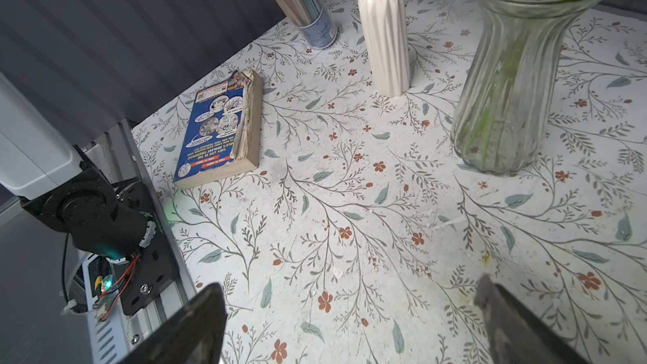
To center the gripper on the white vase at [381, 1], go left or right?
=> Right.
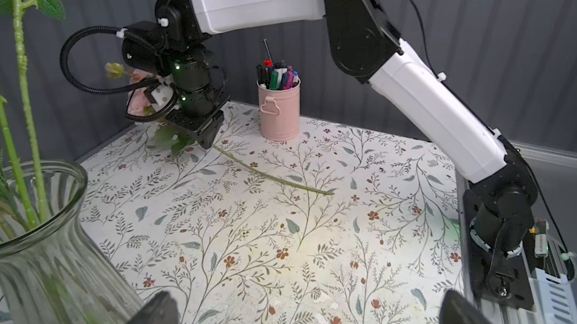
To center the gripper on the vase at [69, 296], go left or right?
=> Left.
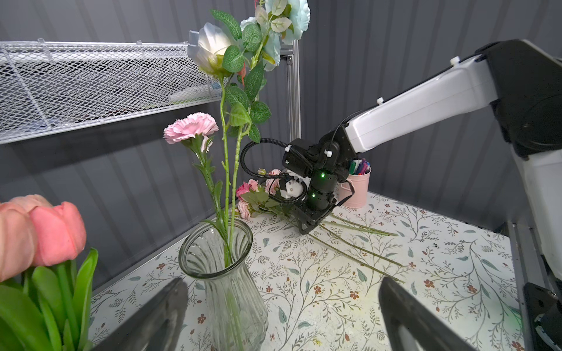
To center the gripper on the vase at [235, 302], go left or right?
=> Left.
